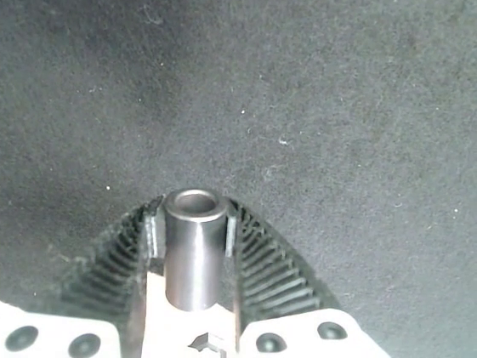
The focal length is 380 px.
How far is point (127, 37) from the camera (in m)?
0.156
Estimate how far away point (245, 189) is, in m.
0.182
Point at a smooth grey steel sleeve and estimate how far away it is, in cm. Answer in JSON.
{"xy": [206, 225], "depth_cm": 11.7}
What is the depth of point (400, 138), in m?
0.173
